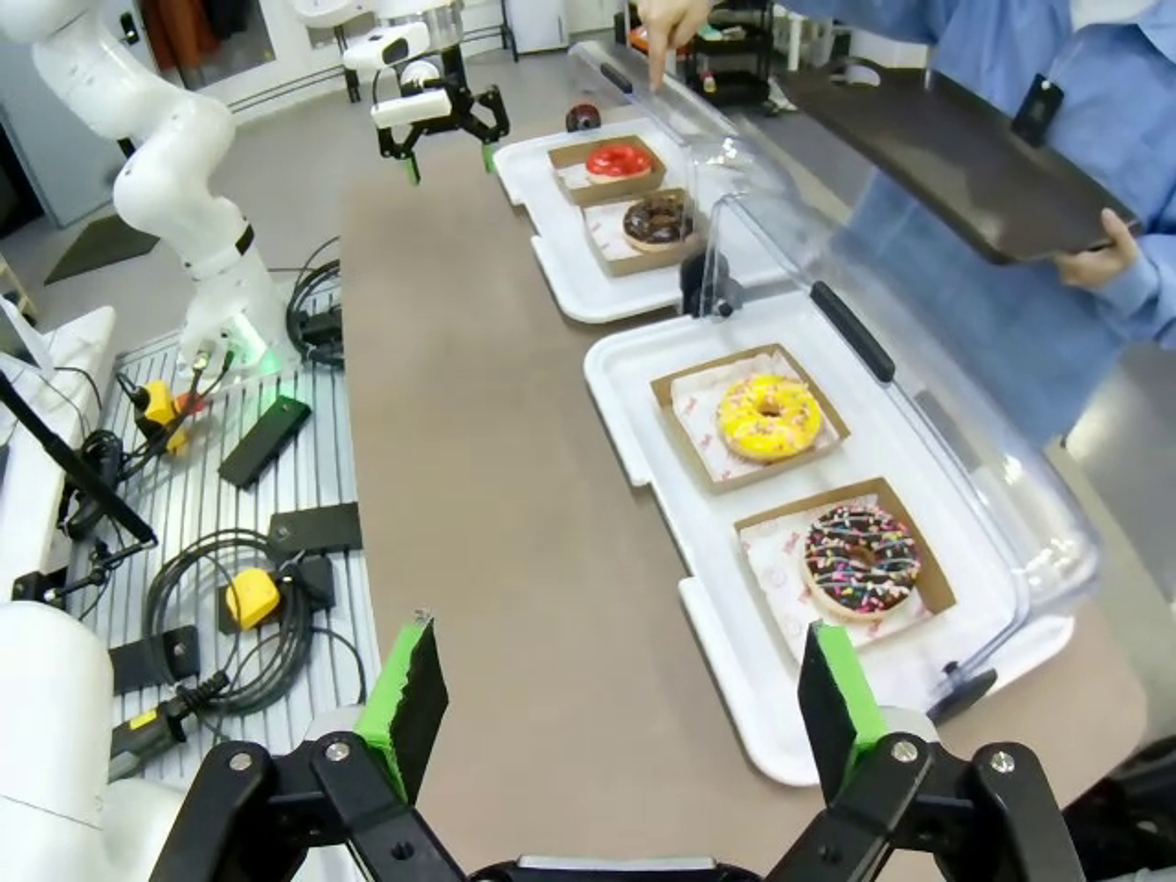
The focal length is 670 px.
The width of the yellow donut @ (768, 418) is 91 mm.
The vector from the sprinkled donut @ (864, 561) to the yellow donut @ (768, 418) has a length of 163 mm.
